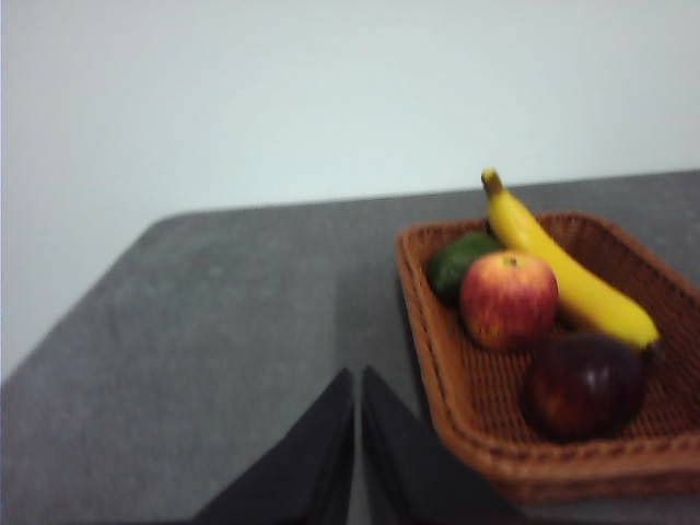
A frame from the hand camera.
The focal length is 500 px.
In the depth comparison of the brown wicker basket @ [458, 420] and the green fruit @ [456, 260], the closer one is the brown wicker basket.
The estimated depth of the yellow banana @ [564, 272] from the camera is 38.5 centimeters.
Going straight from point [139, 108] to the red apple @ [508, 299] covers 55.9 centimeters.
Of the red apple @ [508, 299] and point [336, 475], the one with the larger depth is the red apple @ [508, 299].
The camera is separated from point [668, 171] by 75.0 centimeters.
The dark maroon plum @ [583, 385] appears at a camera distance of 26.1 centimeters.
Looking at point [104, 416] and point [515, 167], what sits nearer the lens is point [104, 416].
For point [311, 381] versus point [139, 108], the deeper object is point [139, 108].
